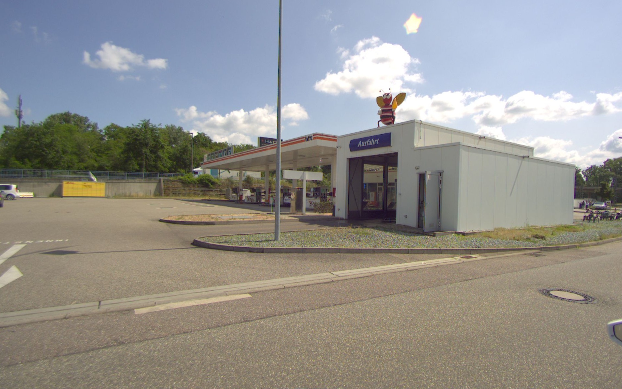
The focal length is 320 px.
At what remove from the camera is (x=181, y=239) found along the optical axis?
9303 millimetres

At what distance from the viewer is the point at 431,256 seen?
836 cm

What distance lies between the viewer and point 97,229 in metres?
10.6

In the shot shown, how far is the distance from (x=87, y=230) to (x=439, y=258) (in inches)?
418

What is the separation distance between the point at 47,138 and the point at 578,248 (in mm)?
53387

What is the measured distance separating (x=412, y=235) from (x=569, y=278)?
4699 millimetres

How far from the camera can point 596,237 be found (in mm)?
12825

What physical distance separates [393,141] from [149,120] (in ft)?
151

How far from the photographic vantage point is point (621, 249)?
406 inches

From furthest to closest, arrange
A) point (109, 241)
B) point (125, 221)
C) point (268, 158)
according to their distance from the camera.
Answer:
point (268, 158), point (125, 221), point (109, 241)

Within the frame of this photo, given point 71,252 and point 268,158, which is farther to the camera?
point 268,158

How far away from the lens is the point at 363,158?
19.1m

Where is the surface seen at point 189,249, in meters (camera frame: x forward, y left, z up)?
(7.90, 3.07, -1.24)

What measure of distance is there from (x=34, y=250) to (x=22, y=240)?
174 centimetres

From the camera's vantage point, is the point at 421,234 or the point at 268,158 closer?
the point at 421,234

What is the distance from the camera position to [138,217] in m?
14.0

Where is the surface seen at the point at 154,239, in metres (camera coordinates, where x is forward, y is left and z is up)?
(9.14, 4.56, -1.18)

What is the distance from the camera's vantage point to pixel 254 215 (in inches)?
605

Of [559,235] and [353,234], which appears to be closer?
[353,234]

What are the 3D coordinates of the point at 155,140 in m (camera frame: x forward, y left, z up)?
(48.59, 24.04, 8.27)

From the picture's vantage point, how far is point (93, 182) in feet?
138

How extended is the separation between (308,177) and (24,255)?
42.9ft

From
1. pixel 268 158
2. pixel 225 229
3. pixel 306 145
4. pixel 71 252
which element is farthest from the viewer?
pixel 268 158
